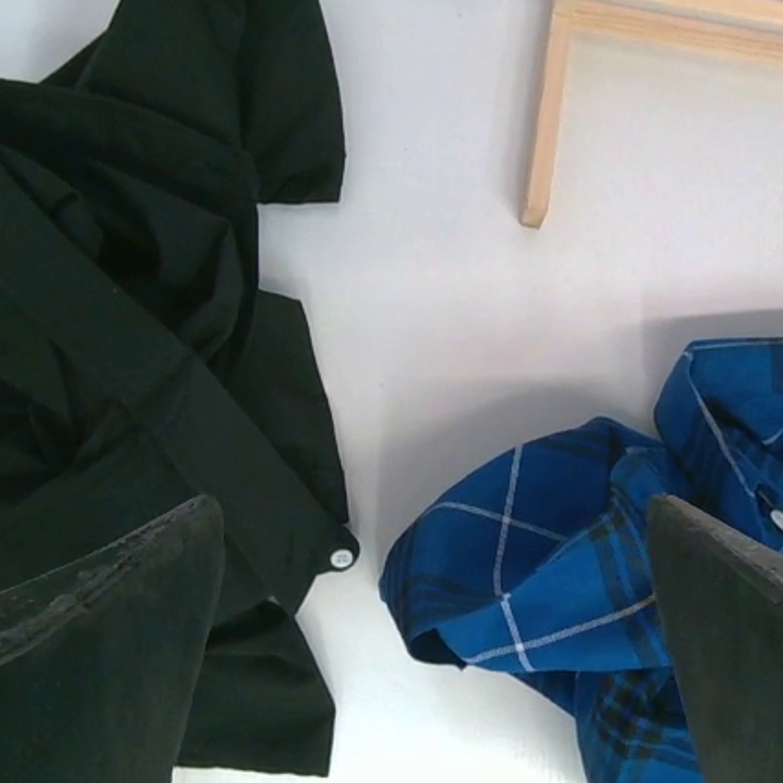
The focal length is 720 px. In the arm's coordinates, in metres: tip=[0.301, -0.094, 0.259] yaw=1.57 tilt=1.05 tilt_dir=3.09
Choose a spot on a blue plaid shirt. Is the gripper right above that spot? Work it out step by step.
Blue plaid shirt: at (518, 576)
Where the gripper would land: (409, 534)
Error right in the image ≈ 0.046 m
Error up in the image ≈ -0.019 m
Image right, in the arm's axes = (cos(yaw), sin(yaw)) = (cos(1.57), sin(1.57)) = (0.001, 1.000)
Image up, in the arm's axes = (-sin(yaw), cos(yaw)) = (-1.000, 0.001)
Move = error right × image right + error up × image up = 0.046 × (0.001, 1.000) + (-0.019) × (-1.000, 0.001) = (0.019, 0.046) m
Goal = tip + move = (0.301, -0.094) + (0.019, 0.046) = (0.320, -0.048) m
Distance to move = √(0.019² + 0.046²) = 0.050 m
Lined up (within 0.02 m)? 0.050 ≥ 0.02, so no
